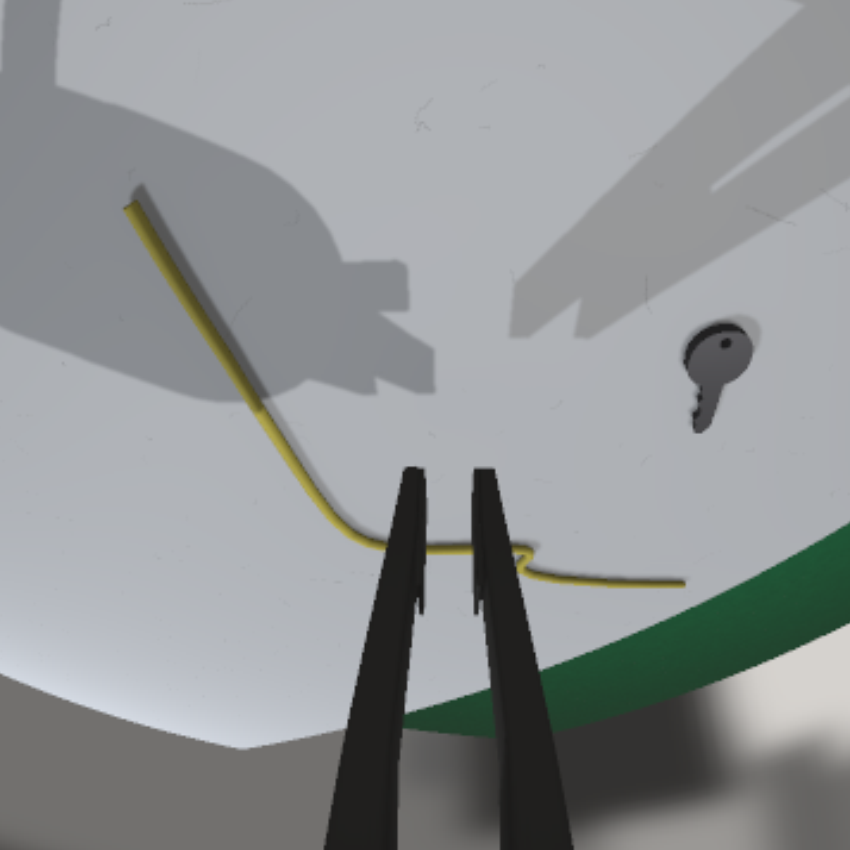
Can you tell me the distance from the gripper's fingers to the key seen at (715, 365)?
Estimated at 0.085 m.

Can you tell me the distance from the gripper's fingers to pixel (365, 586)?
Estimated at 0.138 m.

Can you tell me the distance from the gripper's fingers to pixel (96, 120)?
Estimated at 0.125 m.

